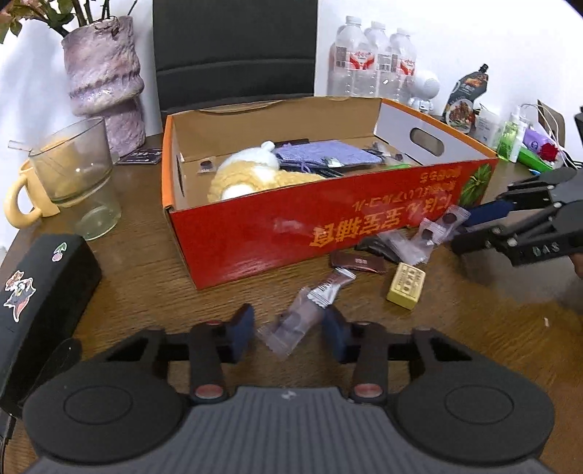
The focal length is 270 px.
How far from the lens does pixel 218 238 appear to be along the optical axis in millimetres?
157

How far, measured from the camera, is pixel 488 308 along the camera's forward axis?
170 millimetres

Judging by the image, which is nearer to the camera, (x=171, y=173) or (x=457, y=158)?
(x=171, y=173)

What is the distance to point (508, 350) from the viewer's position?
141 mm

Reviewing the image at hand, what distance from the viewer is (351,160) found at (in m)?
0.303

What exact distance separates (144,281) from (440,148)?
0.369 metres

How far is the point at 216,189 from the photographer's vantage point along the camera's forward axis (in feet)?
0.608

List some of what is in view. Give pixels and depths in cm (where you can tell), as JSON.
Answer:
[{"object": "red box", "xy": [292, 233], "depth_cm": 17.9}, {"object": "bench", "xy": [146, 292], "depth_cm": 18.1}, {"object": "silver-ended packet", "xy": [332, 286], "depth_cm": 18.4}, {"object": "yellow block", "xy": [406, 286], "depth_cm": 17.4}, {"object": "clear sachet", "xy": [292, 328]}]

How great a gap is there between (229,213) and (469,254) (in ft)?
0.698

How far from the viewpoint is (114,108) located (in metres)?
0.321

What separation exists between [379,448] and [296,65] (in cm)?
46.6

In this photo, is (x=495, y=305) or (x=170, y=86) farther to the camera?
(x=170, y=86)

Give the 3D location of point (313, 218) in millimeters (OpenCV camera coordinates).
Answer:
(16, -18, 177)

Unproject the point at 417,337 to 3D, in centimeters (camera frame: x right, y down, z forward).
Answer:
(4.5, 3.3, 8.6)

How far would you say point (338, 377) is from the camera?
0.140 m

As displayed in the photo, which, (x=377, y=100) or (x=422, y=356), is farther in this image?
(x=377, y=100)

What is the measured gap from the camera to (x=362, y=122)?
0.396 metres

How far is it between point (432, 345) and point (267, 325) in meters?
0.105
